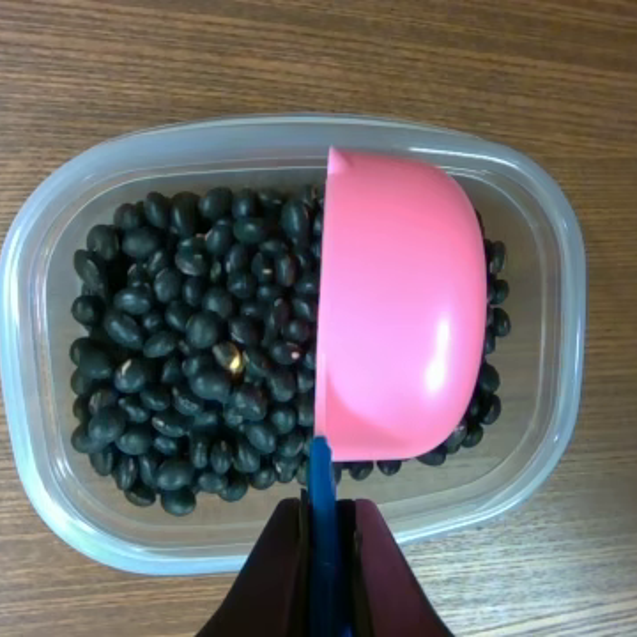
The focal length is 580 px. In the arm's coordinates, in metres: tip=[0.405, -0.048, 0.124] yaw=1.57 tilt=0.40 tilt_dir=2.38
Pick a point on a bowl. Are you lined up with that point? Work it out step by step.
Bowl: at (237, 151)
Where the gripper would land: (258, 407)
Gap right in the image ≈ -0.006 m
Gap up in the image ≈ 0.068 m
Image right, in the arm's axes = (cos(yaw), sin(yaw)) = (cos(1.57), sin(1.57)) = (0.001, 1.000)
Image up, in the arm's axes = (-sin(yaw), cos(yaw)) = (-1.000, 0.001)
Move = gap right × image right + gap up × image up = -0.006 × (0.001, 1.000) + 0.068 × (-1.000, 0.001) = (-0.068, -0.006) m
New position = tip + move = (0.405, -0.048) + (-0.068, -0.006) = (0.337, -0.054) m
Distance to move = √((-0.068)² + (-0.006)²) = 0.068 m
Lined up (within 0.02 m)? 0.068 ≥ 0.02, so no
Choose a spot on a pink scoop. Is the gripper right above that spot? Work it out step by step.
Pink scoop: at (402, 301)
Where the gripper would land: (258, 407)
Gap right in the image ≈ 0.020 m
Gap up in the image ≈ 0.035 m
Image right, in the arm's axes = (cos(yaw), sin(yaw)) = (cos(1.57), sin(1.57)) = (0.001, 1.000)
Image up, in the arm's axes = (-sin(yaw), cos(yaw)) = (-1.000, 0.001)
Move = gap right × image right + gap up × image up = 0.020 × (0.001, 1.000) + 0.035 × (-1.000, 0.001) = (-0.035, 0.020) m
New position = tip + move = (0.405, -0.048) + (-0.035, 0.020) = (0.370, -0.028) m
Distance to move = √((-0.035)² + 0.020²) = 0.040 m
Lined up (within 0.02 m)? 0.040 ≥ 0.02, so no
